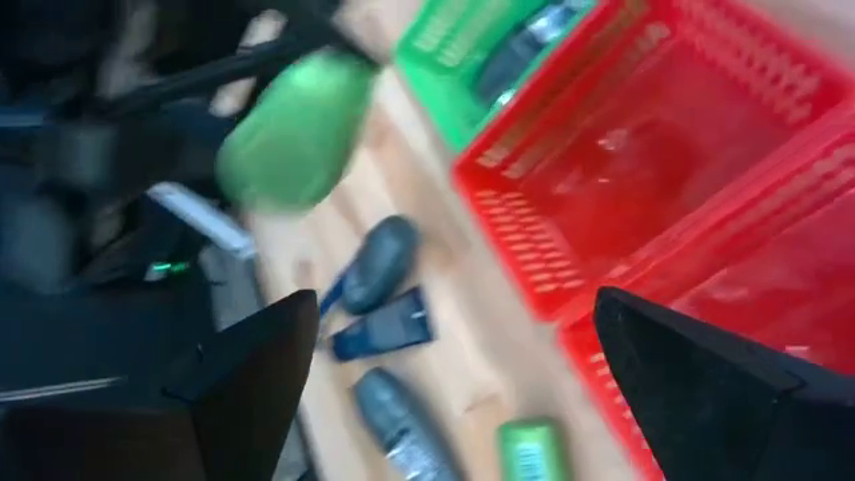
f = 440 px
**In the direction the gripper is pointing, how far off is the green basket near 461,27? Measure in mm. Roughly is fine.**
about 258 mm

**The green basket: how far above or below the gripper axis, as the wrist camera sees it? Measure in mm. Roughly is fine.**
up: 89 mm

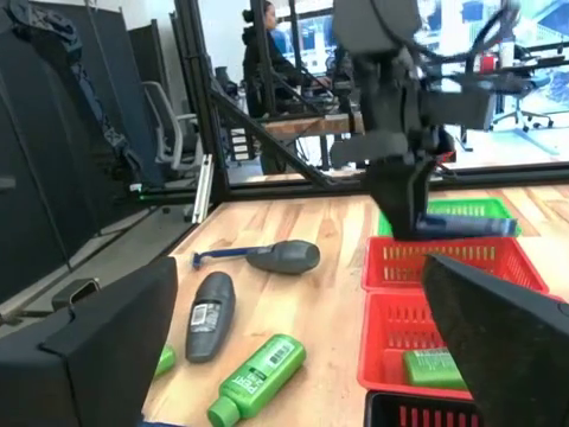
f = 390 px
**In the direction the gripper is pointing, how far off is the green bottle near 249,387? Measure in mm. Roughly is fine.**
about 142 mm

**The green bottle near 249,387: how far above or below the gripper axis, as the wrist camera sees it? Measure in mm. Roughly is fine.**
down: 182 mm

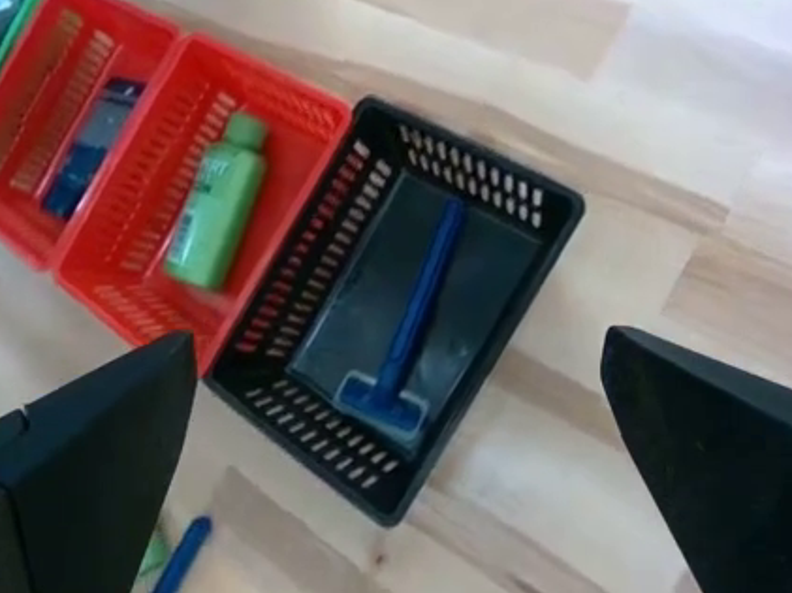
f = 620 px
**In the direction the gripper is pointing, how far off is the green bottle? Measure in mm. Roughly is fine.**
about 222 mm

